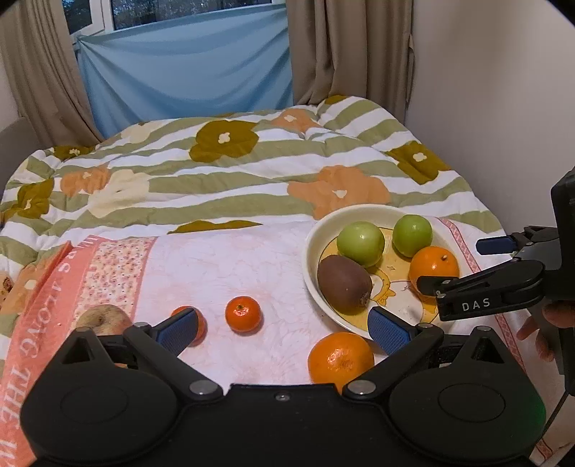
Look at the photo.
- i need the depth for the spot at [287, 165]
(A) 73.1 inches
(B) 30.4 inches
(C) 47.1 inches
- (B) 30.4 inches
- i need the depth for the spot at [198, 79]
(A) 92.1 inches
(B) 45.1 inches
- (B) 45.1 inches
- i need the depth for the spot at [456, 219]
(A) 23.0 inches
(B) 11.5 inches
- (A) 23.0 inches
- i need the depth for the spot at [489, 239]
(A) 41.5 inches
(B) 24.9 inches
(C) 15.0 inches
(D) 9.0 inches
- (D) 9.0 inches
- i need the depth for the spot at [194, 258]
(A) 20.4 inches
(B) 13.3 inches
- (B) 13.3 inches
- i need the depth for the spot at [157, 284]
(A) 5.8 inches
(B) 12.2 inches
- (B) 12.2 inches
